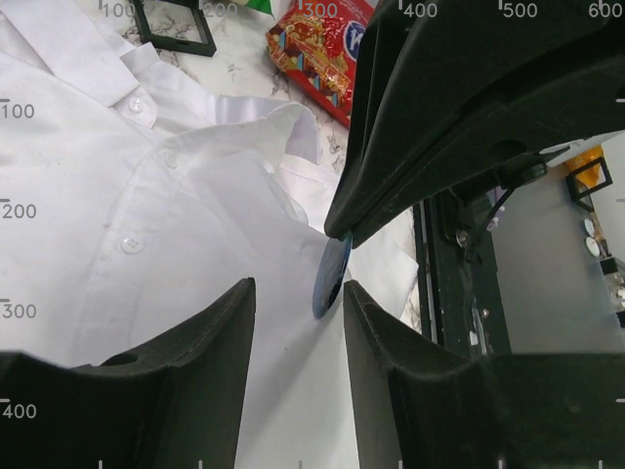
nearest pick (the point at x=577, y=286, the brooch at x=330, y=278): The brooch at x=330, y=278.
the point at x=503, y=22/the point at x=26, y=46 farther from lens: The point at x=26, y=46.
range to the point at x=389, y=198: 12.6 centimeters.
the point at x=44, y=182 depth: 23.9 centimeters.
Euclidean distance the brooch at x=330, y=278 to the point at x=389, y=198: 4.5 centimeters.
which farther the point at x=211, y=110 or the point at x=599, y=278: The point at x=599, y=278.
